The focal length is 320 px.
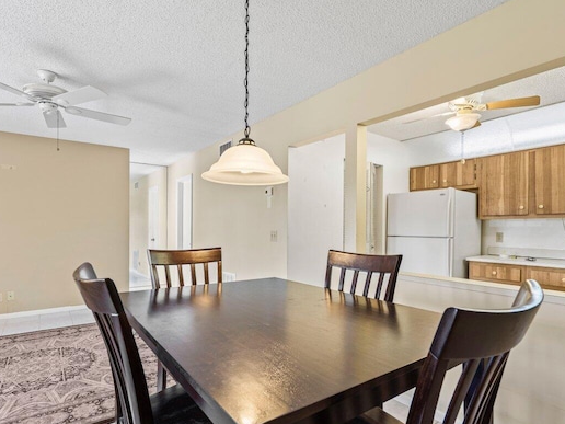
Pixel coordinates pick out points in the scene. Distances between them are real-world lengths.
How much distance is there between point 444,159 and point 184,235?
426cm

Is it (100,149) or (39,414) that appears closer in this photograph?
(39,414)

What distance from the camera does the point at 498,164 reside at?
3.74 metres

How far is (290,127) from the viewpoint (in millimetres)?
3229

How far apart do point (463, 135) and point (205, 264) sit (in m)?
3.54

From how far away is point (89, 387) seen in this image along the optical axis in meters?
2.34

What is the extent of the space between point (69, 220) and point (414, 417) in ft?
16.7

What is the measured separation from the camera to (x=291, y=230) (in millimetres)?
3258

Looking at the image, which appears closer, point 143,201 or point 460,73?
point 460,73

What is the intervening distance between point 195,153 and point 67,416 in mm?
3906

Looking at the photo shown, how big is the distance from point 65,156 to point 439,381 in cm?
527

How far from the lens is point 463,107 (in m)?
2.61

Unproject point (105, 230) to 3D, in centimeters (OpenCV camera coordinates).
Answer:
(-264, 28, 480)

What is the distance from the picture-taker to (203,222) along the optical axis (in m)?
4.87

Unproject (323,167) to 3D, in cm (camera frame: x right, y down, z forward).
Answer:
(45, -50, 356)

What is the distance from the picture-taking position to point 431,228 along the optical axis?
11.9 ft

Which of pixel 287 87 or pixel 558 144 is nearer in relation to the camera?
pixel 287 87

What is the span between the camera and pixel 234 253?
4078 millimetres

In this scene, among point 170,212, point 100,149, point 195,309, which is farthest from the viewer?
point 170,212

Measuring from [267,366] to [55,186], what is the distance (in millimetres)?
4784

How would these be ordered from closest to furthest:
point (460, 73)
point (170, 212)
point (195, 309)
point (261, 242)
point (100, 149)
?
point (195, 309), point (460, 73), point (261, 242), point (100, 149), point (170, 212)

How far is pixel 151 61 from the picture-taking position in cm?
232

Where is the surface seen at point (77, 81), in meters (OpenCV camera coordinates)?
(-1.65, -1.05, 2.60)
